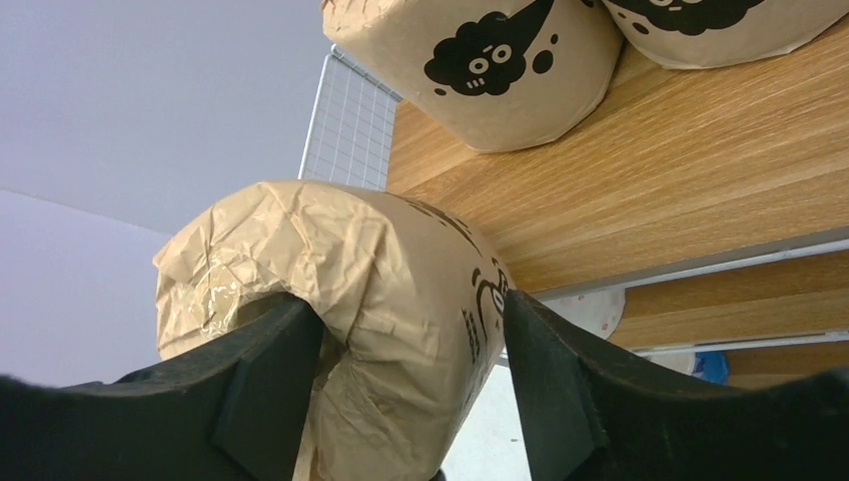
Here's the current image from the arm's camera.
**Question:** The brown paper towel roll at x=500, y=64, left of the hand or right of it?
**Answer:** Right.

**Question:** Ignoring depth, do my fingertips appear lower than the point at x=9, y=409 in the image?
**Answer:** No.

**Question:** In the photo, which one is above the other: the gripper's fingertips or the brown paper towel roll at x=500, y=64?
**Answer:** The brown paper towel roll at x=500, y=64.

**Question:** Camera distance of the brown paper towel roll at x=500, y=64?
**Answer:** 7.1 inches.

